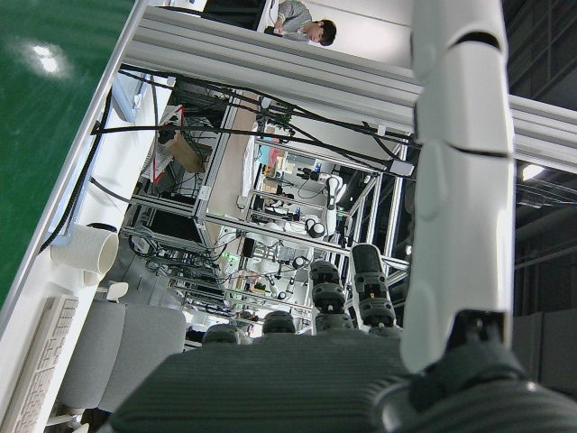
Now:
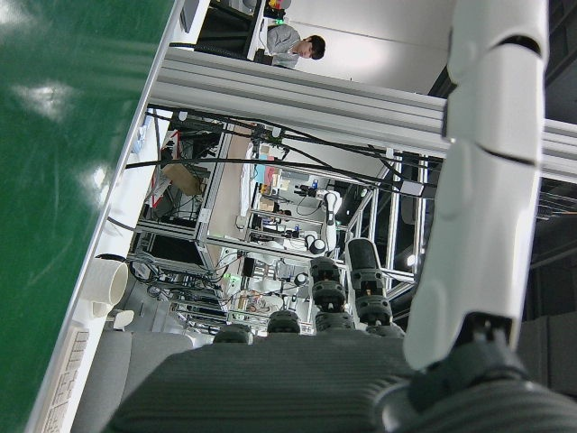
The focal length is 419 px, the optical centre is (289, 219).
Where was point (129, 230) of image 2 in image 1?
[123, 201]
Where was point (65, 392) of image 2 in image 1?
[51, 358]
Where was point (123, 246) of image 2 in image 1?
[117, 217]
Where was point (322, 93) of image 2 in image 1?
[315, 64]
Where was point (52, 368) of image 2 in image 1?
[3, 323]
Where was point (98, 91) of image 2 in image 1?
[59, 36]
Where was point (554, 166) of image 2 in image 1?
[555, 154]
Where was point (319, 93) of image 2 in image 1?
[312, 64]
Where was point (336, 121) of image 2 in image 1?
[328, 94]
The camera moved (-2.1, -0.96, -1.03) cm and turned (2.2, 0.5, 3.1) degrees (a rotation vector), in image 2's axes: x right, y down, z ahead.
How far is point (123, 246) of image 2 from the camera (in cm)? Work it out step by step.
Match in image 1: (117, 217)
Lens distortion: small
Corrected for the turn = (117, 217) rotated by (-2.2, -0.5, -3.1) degrees = (113, 243)
Shift in x = 113 - 123 = -10 px
Pixels from centre = 113 - 289 = -176 px
Depth = (focal length * move right - pixels from centre * move ahead) / shift = (419 * (-2.1) - (-176) * (-1.03)) / (-10) = (-879.9 - 181.28) / (-10) = -1061.18 / (-10) = 106.1 cm
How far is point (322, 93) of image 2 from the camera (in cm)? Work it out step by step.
Match in image 1: (315, 64)
Lens distortion: small
Corrected for the turn = (315, 64) rotated by (-2.2, -0.5, -3.1) degrees = (303, 81)
Shift in x = 303 - 322 = -19 px
Pixels from centre = 303 - 289 = 14 px
Depth = (focal length * move right - pixels from centre * move ahead) / shift = (419 * (-2.1) - 14 * (-1.03)) / (-19) = (-879.9 - (-14.42)) / (-19) = -865.48 / (-19) = 45.6 cm
